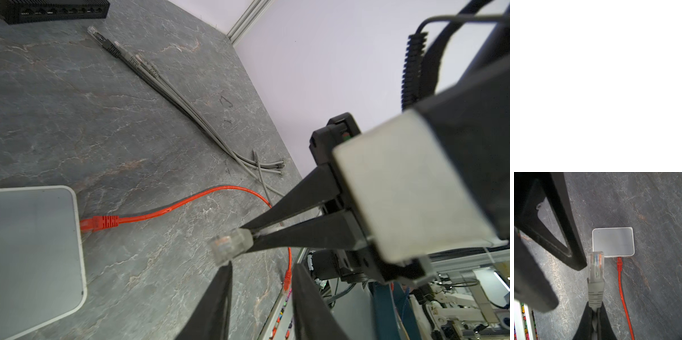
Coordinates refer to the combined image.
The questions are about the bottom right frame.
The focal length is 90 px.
(1) Camera distance of the grey stone-pattern counter at pixel (661, 215), in cm? Tell me briefly.
Solution: About 27.3 cm.
(2) Please compute the straight-line distance between the spot at pixel (650, 218) and the flat white rounded-corner switch box at pixel (613, 241). Report lengths in cm. Answer in a sentence.
Solution: It comes to 13.1 cm.
(3) Say whether the spot at pixel (648, 188) is located less than 40 cm from the camera that shot this. True or false?
Solution: true
(4) Roughly how far is the grey stone-pattern counter at pixel (661, 215) from the spot at pixel (670, 297) in the actual scene, in cm? Tell me briefly.
Solution: ~20.7 cm
(5) what is distance between the spot at pixel (573, 264) and the spot at pixel (604, 196)
Report lengths in cm. Answer in a sentence.
Solution: They're about 26.1 cm apart.
(6) What distance separates the flat white rounded-corner switch box at pixel (613, 241) from the camera, in cm? Tell me briefly.
Solution: Estimated at 23.7 cm.
